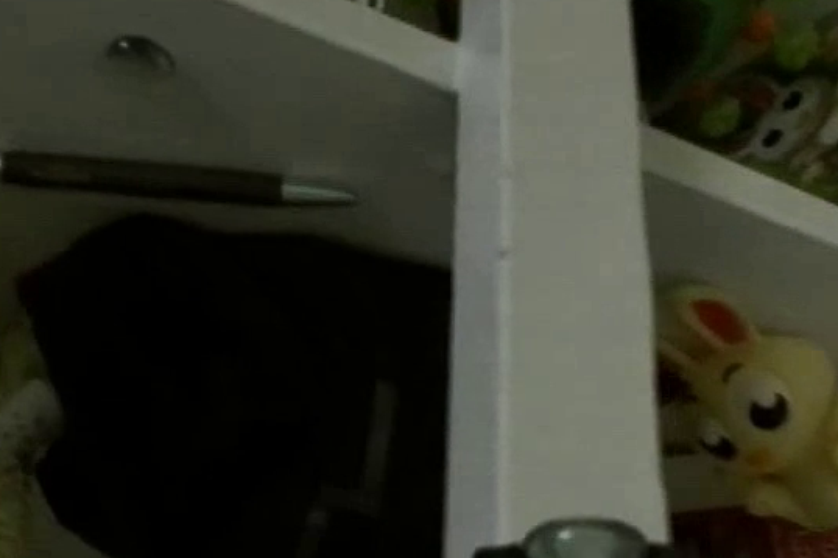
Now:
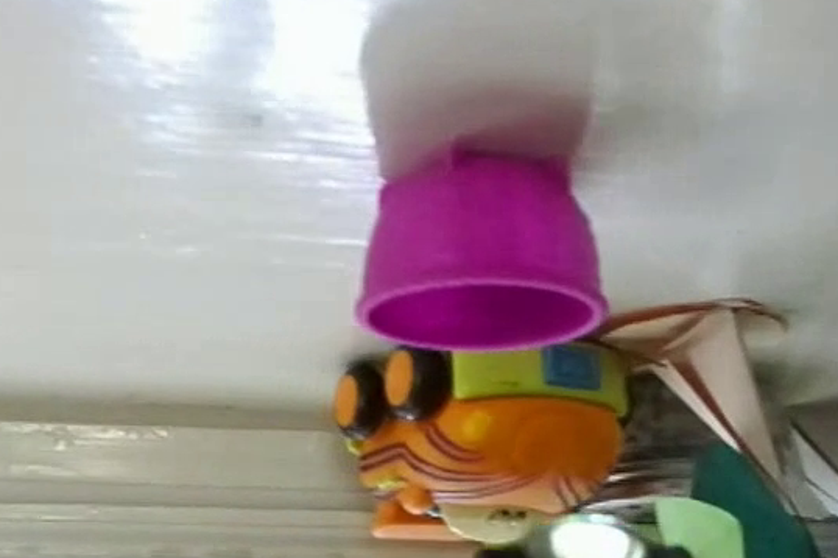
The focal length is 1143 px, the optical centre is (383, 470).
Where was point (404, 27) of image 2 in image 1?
out of view
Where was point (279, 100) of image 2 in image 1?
out of view
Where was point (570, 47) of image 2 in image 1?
out of view
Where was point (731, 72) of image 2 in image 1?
out of view
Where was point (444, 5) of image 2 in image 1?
out of view
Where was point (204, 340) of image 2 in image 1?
out of view
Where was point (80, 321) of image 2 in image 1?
out of view
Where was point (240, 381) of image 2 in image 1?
out of view
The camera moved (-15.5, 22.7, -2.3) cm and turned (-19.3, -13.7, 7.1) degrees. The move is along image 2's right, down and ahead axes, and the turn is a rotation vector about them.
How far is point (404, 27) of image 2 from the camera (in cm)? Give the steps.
Match in image 1: out of view, so can't triangulate
Depth by eye ≈ 20.7 cm
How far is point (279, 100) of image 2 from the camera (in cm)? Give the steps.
Match in image 1: out of view, so can't triangulate
Depth by eye ≈ 23.5 cm
